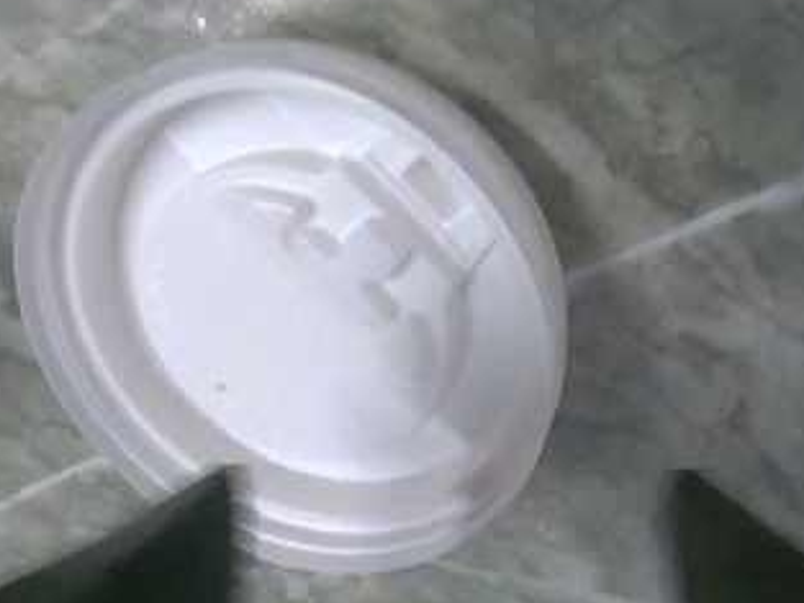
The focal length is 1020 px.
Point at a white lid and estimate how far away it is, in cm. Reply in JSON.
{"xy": [286, 265], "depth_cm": 17.2}
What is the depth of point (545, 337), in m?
0.161
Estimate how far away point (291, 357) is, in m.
0.181
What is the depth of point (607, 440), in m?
0.193
